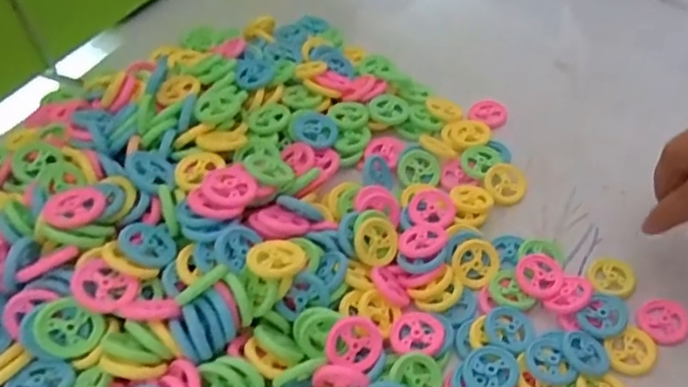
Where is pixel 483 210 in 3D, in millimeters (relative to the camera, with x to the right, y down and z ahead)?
(91, 11, 374)

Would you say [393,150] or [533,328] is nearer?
[533,328]

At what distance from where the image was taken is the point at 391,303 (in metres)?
0.336

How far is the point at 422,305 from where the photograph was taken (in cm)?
33.7

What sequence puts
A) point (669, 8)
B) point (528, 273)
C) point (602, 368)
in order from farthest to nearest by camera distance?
point (669, 8)
point (528, 273)
point (602, 368)

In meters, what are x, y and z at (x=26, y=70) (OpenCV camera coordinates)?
(-0.236, -0.090, 0.518)

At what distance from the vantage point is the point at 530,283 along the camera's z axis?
0.335m

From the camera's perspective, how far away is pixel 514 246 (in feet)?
1.197

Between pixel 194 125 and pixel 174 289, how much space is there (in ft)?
0.380

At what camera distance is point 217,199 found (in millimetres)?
351

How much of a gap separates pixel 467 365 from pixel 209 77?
0.889 ft

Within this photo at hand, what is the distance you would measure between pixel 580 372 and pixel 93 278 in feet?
0.847

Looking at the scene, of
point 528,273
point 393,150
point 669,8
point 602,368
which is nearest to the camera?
point 602,368

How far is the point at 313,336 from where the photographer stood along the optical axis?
31.7 centimetres

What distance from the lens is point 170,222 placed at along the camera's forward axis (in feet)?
1.160

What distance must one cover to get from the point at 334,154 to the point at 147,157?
0.118 m

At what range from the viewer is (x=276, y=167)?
38.0 cm

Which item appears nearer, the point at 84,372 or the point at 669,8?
the point at 84,372

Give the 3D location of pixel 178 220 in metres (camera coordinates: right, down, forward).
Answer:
(-0.089, 0.017, 0.350)

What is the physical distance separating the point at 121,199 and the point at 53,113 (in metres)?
0.157

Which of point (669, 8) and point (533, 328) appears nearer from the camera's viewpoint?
point (533, 328)

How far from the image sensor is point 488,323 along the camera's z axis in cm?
31.8

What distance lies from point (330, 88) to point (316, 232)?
0.140 metres
